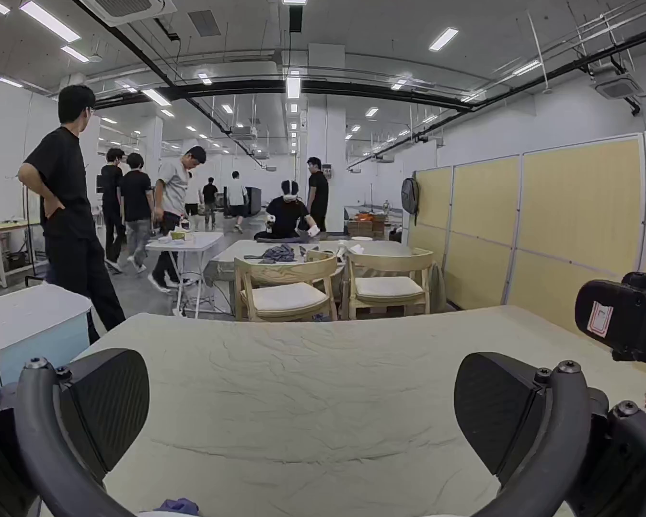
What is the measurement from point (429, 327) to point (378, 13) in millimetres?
6544

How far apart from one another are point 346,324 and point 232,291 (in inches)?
53.35

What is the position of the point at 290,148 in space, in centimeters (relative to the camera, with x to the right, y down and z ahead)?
(-96.8, -327.6, 765.2)

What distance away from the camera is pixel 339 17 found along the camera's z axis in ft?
15.047

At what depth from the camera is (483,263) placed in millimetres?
2049

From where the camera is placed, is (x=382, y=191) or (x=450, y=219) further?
(x=382, y=191)

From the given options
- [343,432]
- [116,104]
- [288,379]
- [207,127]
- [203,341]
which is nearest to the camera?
[343,432]

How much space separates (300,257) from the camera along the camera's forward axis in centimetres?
240.8

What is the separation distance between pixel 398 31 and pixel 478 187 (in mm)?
5704

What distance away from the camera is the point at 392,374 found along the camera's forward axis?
0.838 meters

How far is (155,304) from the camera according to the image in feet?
8.116

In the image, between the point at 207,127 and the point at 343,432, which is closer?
the point at 343,432

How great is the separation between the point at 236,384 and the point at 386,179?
25.193 feet

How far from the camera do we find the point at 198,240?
183.8 centimetres

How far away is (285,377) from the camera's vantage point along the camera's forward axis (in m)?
0.820

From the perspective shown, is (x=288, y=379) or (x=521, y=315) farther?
(x=521, y=315)

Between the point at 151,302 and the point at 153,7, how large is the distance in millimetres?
3422

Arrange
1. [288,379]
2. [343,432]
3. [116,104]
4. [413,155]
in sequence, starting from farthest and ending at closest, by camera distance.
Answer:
[116,104]
[413,155]
[288,379]
[343,432]

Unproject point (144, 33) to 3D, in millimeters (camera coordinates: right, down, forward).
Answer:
(-4431, -5469, 4132)

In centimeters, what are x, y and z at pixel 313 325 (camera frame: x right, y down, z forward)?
(-4.1, 30.0, 119.5)

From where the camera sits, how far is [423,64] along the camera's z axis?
6430 mm

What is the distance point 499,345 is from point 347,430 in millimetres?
728

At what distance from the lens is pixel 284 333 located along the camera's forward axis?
1.112 metres
